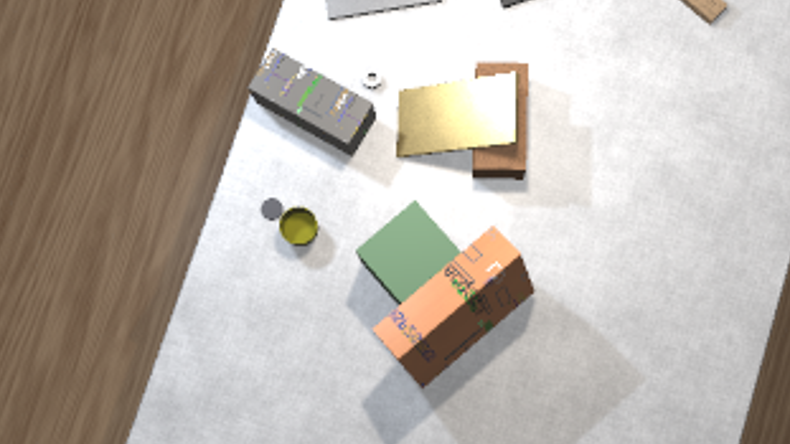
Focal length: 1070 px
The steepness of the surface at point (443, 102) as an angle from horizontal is 29 deg.
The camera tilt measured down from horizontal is 78 deg.
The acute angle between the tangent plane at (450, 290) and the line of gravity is 72 deg.
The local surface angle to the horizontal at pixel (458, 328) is 71 deg.
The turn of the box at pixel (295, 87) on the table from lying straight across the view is 30 deg.
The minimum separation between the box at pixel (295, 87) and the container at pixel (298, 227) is 7.8 centimetres.
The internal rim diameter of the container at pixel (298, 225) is 3.9 centimetres.
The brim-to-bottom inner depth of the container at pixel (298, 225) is 2.1 centimetres.
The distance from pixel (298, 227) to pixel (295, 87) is 15.1 centimetres.
